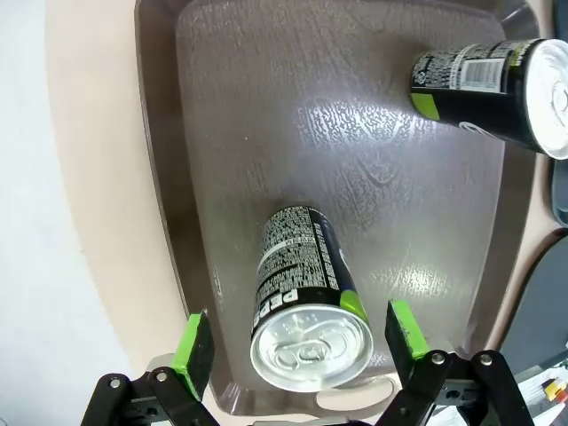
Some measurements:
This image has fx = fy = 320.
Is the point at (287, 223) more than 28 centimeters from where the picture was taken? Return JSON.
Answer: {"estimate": false}
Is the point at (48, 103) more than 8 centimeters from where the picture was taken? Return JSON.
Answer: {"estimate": true}
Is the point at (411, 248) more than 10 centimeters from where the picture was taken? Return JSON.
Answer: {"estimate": true}
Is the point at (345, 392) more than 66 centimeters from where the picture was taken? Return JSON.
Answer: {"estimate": false}
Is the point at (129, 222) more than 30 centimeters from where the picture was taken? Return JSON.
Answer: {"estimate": false}
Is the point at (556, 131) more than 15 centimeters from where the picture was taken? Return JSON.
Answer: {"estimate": false}
